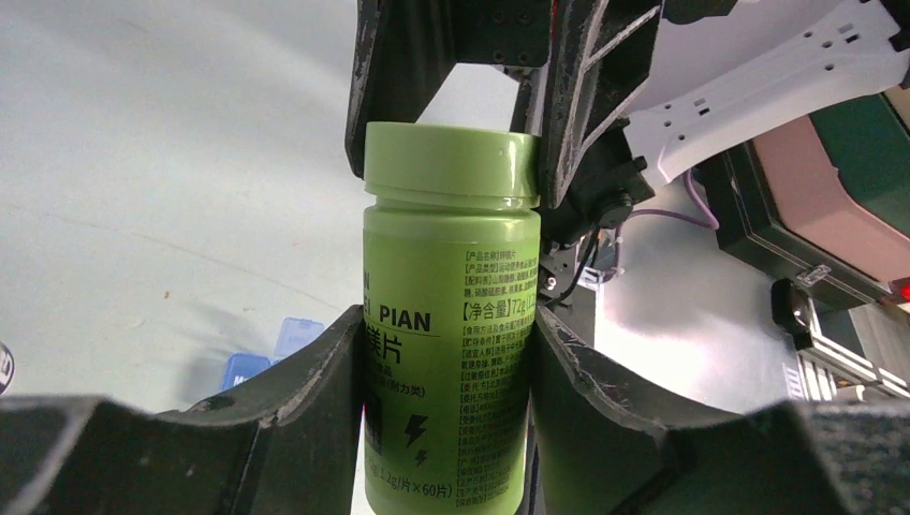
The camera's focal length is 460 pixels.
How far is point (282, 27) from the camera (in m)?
0.50
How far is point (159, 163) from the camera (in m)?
0.38
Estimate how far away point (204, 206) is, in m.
0.38
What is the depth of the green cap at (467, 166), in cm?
11.5
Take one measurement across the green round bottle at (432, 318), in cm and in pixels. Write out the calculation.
Actual span ≈ 4.4 cm
Edge pixels: (365, 318), (532, 318)
Apparent span = 532 - 365 = 167 px
